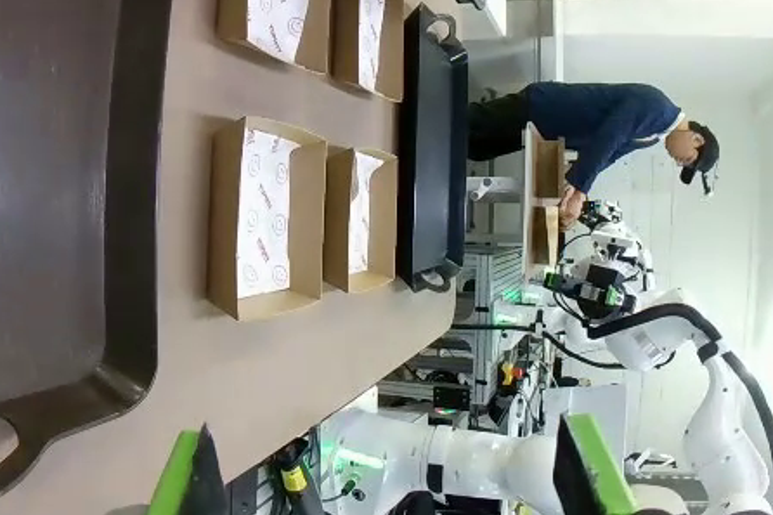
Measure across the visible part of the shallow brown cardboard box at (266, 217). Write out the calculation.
Real size: about 15.6 cm
Edges: (263, 319), (270, 119)
Size in pixels = sqrt((270 - 263)^2 + (319 - 119)^2) = 200 px
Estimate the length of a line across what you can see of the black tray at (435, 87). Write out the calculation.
Real size: about 41.2 cm
Edges: (431, 288), (434, 14)
Size in pixels = sqrt((434 - 431)^2 + (288 - 14)^2) = 274 px
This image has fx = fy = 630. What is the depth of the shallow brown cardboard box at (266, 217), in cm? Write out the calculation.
Depth = focal length * real size / size in pixels = 630 * 15.6 / 200 = 49.1 cm
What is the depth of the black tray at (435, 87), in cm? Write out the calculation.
Depth = focal length * real size / size in pixels = 630 * 41.2 / 274 = 94.7 cm
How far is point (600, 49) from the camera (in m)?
4.007
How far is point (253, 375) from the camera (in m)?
0.494
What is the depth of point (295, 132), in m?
0.521
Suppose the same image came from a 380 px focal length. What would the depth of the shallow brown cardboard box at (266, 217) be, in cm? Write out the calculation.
Depth = focal length * real size / size in pixels = 380 * 15.6 / 200 = 29.6 cm
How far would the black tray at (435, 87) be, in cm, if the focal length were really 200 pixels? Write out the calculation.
Depth = focal length * real size / size in pixels = 200 * 41.2 / 274 = 30.1 cm
